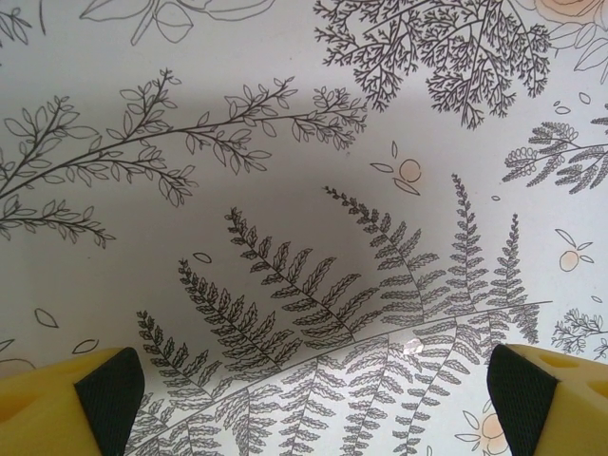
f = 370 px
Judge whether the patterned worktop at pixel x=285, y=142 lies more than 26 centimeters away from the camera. No.
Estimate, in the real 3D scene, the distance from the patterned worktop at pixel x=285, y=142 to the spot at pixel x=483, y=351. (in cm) It's about 10.0 centimeters.
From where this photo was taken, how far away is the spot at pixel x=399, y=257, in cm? Depth: 11.9 centimeters.
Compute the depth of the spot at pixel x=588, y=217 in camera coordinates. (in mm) The camera is 135 millimeters from the spot at pixel x=588, y=217.
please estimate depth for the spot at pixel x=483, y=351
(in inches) Roughly 5.1 inches.
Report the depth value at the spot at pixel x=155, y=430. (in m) It's about 0.106 meters away.
